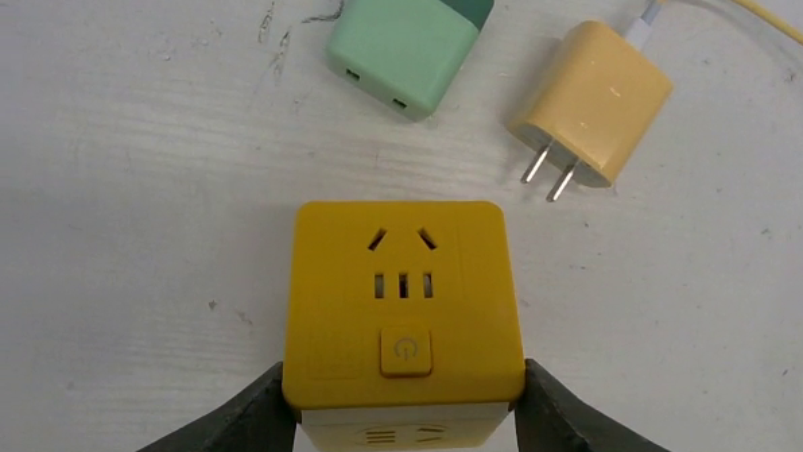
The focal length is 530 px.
If the yellow plug at (593,103) is pushed straight away from the yellow cube socket at (400,305), which way does the yellow plug at (593,103) slide in the image, right or left?
=> right
To crop away whatever lies beyond the mint green charger at (410,34), on the side opposite the yellow plug at (593,103), which edge of the image would you trim, right or left?
=> left
